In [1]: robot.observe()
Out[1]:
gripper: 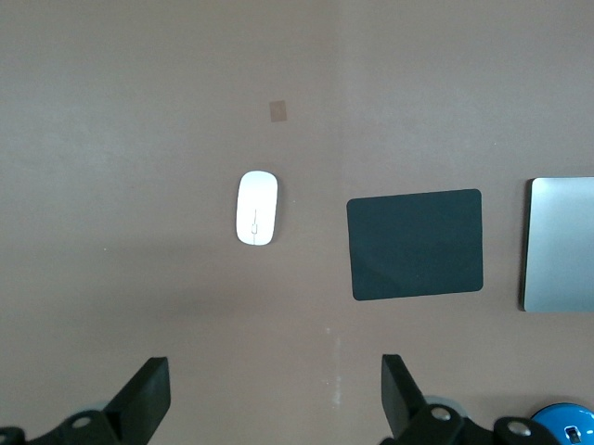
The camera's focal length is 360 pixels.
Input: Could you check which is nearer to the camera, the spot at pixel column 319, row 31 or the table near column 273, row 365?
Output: The spot at pixel column 319, row 31 is closest.
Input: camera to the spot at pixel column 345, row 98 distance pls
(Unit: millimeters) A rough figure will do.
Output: Estimated at 524 mm.
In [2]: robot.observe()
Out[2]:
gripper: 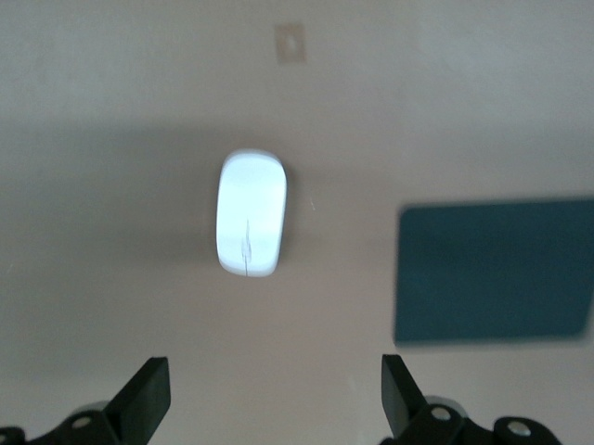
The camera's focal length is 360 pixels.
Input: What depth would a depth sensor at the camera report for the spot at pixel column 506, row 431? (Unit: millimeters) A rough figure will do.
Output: Around 94 mm.
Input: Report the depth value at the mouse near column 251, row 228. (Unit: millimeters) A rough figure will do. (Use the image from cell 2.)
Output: About 327 mm from the camera.
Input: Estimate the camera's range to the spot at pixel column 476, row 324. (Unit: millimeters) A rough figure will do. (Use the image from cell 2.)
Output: About 371 mm.
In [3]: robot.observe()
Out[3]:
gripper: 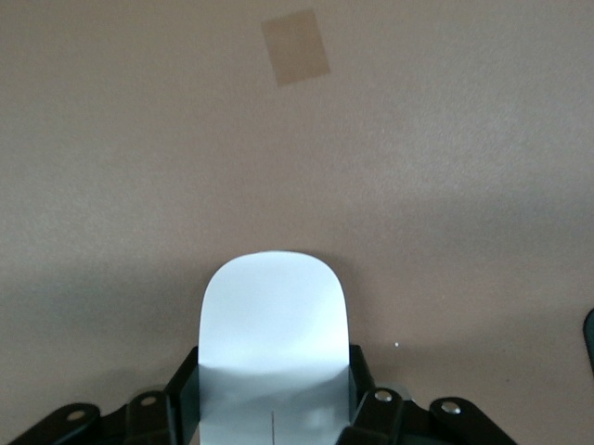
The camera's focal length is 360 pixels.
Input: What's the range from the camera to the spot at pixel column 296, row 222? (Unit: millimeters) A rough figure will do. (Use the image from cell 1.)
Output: I'd estimate 553 mm.
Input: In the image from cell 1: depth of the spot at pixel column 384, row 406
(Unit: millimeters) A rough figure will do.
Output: Approximately 145 mm.
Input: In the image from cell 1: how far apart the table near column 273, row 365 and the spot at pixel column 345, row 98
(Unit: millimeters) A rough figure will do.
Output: 434 mm or so.
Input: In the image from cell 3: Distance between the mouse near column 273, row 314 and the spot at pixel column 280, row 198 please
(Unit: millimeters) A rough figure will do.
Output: Looks like 47 mm.
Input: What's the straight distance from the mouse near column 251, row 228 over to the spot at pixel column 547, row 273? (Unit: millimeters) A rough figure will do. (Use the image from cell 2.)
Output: Roughly 291 mm in a straight line.
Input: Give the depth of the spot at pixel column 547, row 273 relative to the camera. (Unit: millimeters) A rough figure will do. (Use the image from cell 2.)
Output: Estimated at 350 mm.
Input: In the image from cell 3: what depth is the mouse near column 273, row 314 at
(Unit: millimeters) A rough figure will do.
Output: 140 mm from the camera.
